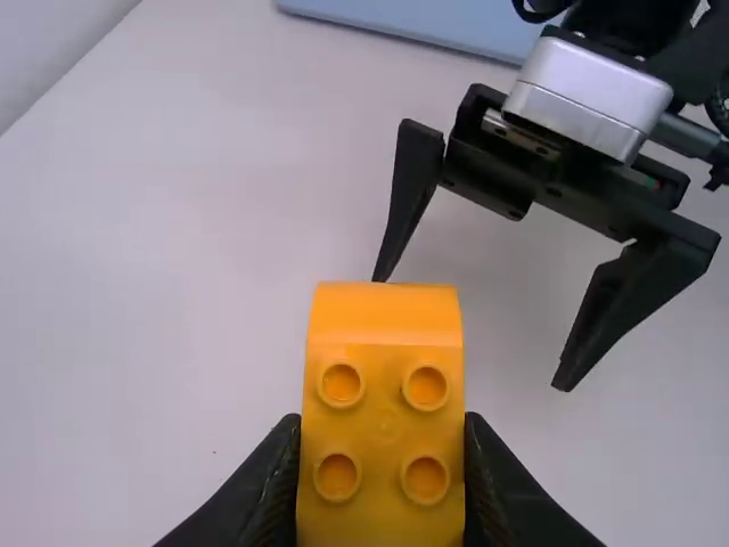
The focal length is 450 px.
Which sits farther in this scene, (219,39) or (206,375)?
(219,39)

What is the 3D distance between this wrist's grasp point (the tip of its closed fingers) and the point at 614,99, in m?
0.108

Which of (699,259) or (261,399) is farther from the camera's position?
(261,399)

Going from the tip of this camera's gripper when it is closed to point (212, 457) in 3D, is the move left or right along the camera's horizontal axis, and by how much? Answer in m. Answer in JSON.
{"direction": "left", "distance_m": 0.098}

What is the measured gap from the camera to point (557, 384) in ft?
0.659

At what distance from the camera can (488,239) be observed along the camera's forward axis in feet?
1.098

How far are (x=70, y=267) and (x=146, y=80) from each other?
0.206m

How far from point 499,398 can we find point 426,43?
1.145ft

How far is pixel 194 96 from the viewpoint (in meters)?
0.413

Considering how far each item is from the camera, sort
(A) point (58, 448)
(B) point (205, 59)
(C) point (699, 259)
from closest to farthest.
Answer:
(C) point (699, 259)
(A) point (58, 448)
(B) point (205, 59)

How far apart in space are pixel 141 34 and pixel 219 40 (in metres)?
0.085

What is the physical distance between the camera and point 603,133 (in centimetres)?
12.2

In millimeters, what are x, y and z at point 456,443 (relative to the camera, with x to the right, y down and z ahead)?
(16, 32, 85)

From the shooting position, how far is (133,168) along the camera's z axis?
374mm

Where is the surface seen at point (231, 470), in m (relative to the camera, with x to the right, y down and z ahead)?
(-0.085, 0.114, 0.263)

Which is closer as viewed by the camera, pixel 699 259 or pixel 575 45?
pixel 575 45

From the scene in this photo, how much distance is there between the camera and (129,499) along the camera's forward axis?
25.6 cm

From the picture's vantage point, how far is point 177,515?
0.827 ft

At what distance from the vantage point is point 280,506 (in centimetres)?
7.4

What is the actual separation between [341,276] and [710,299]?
0.261 metres

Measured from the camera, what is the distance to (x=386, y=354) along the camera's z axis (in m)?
0.089

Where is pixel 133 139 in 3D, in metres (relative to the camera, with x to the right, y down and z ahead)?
(-0.212, -0.122, 0.390)

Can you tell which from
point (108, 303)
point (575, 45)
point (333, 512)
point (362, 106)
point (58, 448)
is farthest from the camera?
point (362, 106)

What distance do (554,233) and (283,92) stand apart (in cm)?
27.2

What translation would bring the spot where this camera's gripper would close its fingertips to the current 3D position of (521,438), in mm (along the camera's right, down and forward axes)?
(89, 63, 175)

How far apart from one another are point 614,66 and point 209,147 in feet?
1.120

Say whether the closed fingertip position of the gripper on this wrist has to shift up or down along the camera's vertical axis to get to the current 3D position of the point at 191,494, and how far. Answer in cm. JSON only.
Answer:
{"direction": "down", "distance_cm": 9.2}
